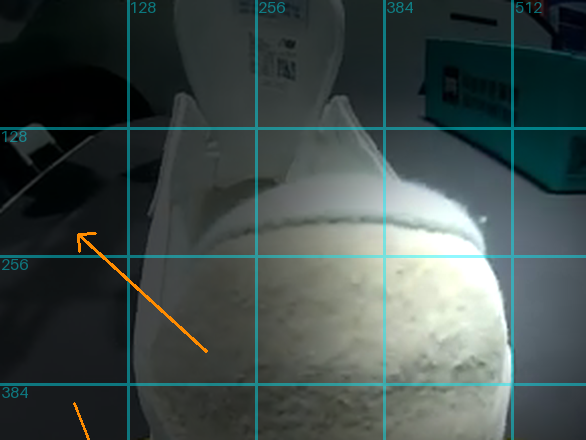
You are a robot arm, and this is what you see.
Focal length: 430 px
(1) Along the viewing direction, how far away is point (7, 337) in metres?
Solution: ~0.224 meters.
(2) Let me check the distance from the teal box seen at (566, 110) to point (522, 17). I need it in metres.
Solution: ~2.752 meters.
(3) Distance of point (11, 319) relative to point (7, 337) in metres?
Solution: ~0.021 meters.
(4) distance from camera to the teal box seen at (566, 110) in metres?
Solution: ~0.339 meters.
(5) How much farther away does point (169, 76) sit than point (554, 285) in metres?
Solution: ~2.125 meters.
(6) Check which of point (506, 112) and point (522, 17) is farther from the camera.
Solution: Point (522, 17).
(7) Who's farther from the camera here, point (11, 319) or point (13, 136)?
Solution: Point (13, 136).
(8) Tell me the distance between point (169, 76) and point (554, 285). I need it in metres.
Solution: ~2.467 meters.
